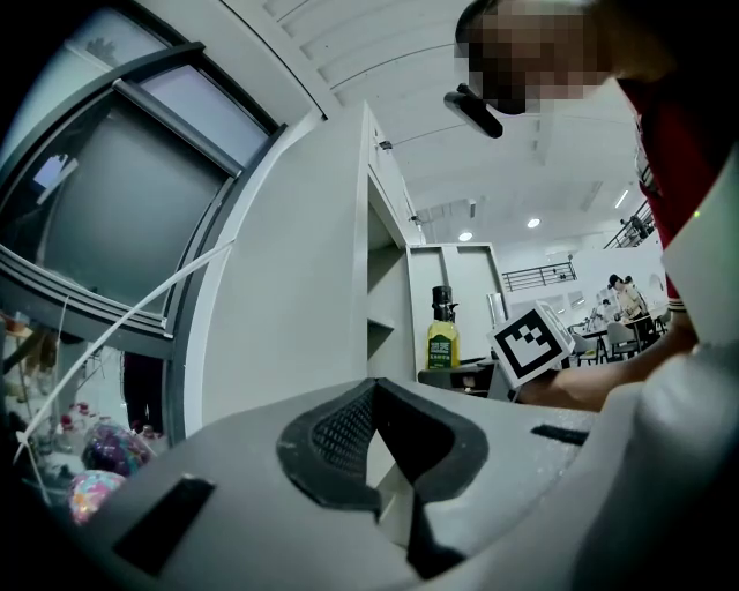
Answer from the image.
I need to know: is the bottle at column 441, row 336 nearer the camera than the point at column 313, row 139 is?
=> Yes.
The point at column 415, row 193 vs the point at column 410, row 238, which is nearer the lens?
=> point at column 410, row 238
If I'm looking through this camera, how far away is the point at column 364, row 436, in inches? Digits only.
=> 3.2
